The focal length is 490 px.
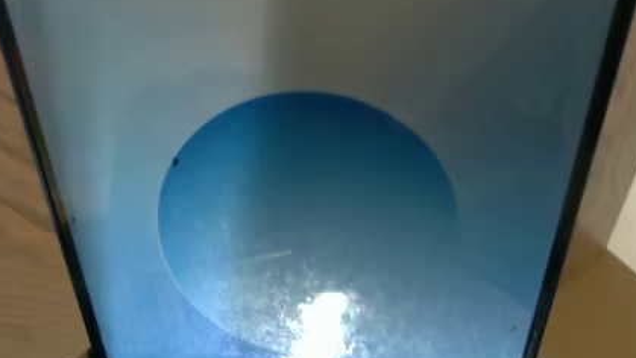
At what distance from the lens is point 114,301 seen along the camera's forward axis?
79 mm

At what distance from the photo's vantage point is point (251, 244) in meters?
0.075

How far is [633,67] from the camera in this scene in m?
0.343

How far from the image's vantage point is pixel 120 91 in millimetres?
67

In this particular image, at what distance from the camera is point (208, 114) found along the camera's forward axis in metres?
0.068

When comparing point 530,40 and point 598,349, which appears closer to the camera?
point 530,40

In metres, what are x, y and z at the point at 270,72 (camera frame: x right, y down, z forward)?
(-0.006, -0.014, 0.065)

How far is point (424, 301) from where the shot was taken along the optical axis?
0.258 ft

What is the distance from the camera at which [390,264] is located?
0.250ft

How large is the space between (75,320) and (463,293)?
0.171m

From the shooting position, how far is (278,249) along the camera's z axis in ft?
0.246

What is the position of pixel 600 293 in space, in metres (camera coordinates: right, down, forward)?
(0.488, 0.198, 0.834)

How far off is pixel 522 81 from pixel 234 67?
0.126 ft

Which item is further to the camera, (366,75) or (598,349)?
(598,349)

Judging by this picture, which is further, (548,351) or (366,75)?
(548,351)

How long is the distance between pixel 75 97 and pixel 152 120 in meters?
0.011

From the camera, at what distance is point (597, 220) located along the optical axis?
0.652 metres

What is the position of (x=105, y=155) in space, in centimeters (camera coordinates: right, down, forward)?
(-3.0, -0.3, 7.0)

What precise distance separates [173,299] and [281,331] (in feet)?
0.061

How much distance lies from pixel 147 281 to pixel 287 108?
36mm

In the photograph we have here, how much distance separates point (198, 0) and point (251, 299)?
4.5 centimetres
